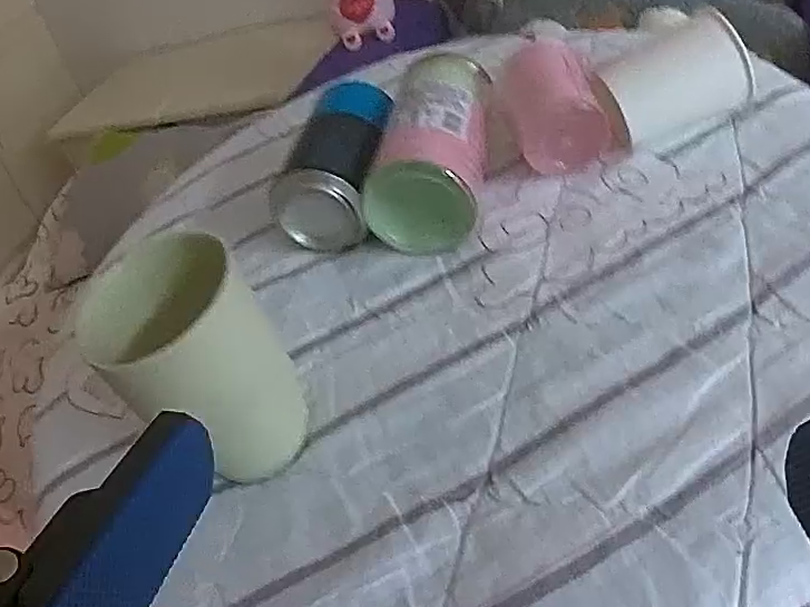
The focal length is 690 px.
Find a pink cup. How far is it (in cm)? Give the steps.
Pixel: (548, 94)
Endpoints: (523, 45), (579, 168)
Span in the image = sqrt((579 - 523)^2 + (168 - 45)^2) = 135 px
Actual span: about 8.7 cm
Distance = focal length * actual span / span in the image = 690 * 8.7 / 135 = 44.5 cm
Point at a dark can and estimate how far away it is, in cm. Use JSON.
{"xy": [313, 199], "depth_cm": 39.7}
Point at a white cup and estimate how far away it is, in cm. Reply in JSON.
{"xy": [214, 340], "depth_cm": 24.4}
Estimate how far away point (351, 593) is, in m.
0.241
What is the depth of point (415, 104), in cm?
41.2
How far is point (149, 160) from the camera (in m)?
1.250
